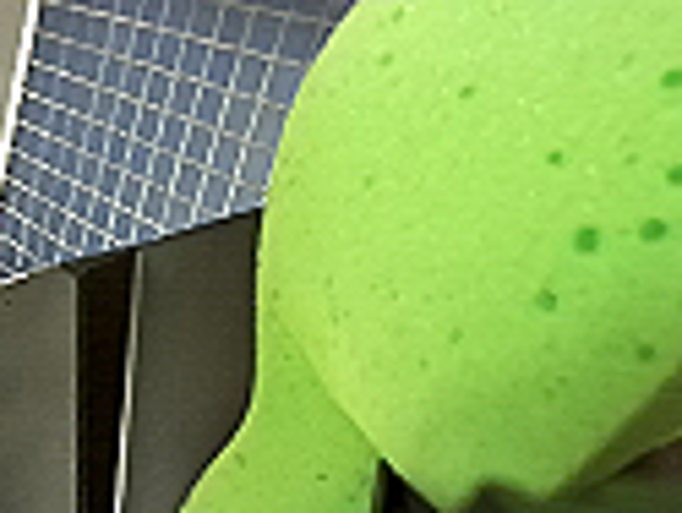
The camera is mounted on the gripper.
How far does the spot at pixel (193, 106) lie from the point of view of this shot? approximately 63.2 cm
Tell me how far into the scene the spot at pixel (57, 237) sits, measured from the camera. approximately 77.2 cm
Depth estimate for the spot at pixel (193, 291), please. approximately 34.0 cm
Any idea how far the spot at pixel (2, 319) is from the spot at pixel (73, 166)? approximately 44.1 cm
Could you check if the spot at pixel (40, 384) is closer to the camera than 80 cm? yes
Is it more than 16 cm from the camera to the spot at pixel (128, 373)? yes
